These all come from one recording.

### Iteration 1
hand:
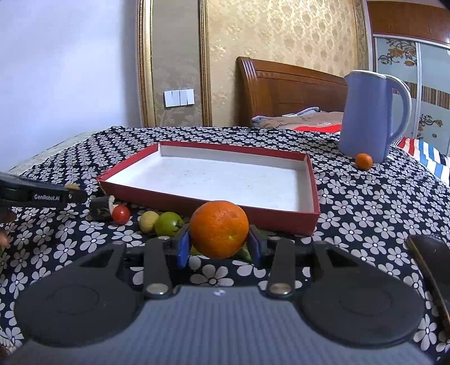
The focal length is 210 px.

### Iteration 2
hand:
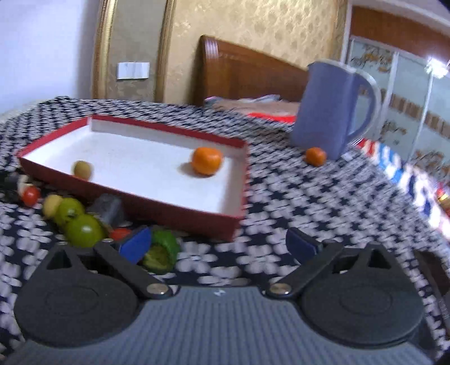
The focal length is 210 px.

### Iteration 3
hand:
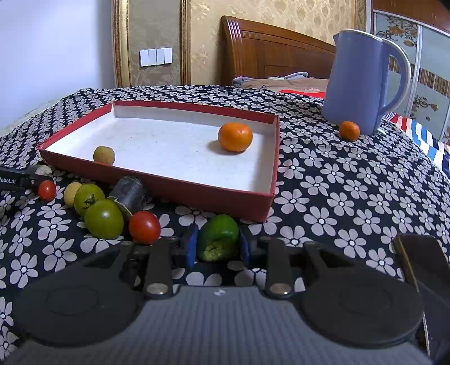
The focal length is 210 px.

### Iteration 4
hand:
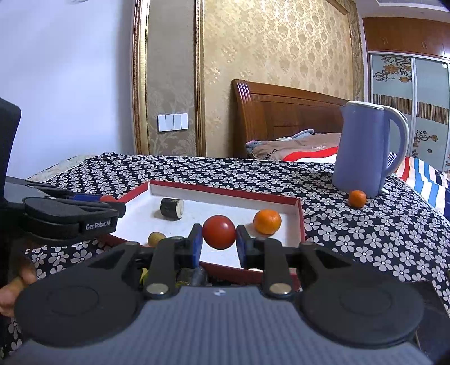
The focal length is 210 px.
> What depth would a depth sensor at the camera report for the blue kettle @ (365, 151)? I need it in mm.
The depth is 417 mm.
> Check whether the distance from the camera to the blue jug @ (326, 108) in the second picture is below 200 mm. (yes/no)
no
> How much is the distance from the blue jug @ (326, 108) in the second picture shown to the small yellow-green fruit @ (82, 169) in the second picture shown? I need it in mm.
approx 486 mm
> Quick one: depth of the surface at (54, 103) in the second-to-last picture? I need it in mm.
I'd estimate 620 mm.
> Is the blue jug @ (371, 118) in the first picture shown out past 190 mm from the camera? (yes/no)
yes
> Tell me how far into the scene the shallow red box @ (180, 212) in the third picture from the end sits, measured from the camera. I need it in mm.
184 mm or so.
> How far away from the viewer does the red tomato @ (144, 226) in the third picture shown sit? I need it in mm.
Maybe 152 mm.
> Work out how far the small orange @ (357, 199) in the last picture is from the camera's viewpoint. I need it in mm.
The camera is 383 mm from the small orange @ (357, 199) in the last picture.
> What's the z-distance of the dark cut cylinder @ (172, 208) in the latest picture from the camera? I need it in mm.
About 358 mm.
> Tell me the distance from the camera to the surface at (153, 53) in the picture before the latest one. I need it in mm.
917 mm.
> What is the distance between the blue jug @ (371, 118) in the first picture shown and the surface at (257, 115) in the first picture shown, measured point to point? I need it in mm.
It comes to 927 mm.
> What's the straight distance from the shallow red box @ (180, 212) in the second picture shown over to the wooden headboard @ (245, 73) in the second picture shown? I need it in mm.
That's roughly 1426 mm.
